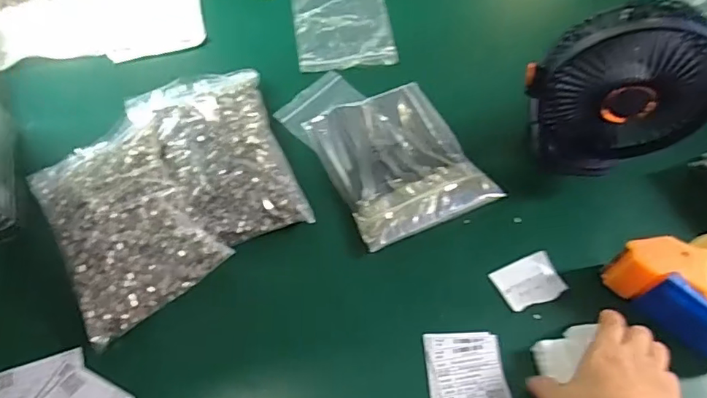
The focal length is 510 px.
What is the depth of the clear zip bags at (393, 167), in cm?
56.1
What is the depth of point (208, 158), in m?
0.540
